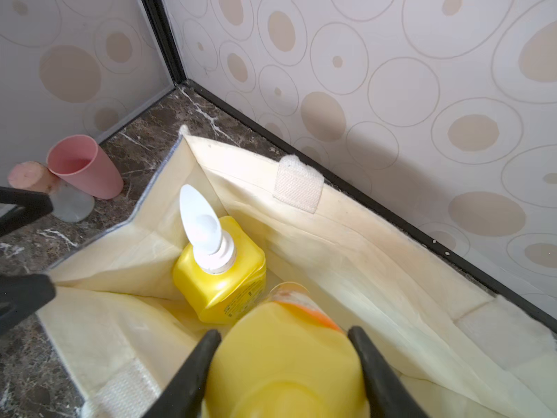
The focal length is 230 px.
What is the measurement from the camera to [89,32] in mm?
468

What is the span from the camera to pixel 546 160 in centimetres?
29.2

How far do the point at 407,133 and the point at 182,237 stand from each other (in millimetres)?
373

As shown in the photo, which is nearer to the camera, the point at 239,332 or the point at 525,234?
the point at 239,332

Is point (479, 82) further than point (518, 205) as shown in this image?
No

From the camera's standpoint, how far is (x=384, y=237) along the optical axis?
166 millimetres

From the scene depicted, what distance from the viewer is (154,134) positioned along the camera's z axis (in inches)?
21.82

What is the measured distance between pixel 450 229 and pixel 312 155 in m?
0.327

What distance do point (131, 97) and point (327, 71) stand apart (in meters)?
0.510

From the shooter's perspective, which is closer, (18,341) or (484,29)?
(484,29)

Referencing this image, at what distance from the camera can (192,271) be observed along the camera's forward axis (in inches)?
8.84

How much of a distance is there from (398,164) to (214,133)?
1.352 ft

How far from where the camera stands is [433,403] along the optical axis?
0.932 ft

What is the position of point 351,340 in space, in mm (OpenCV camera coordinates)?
(27, 46, 87)

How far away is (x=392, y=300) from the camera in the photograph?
21.5 centimetres

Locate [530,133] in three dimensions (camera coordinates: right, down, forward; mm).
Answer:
(315, -88, 283)

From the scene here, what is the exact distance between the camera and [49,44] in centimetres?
43.1

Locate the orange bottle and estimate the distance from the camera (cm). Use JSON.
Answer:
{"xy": [284, 369], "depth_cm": 6.4}
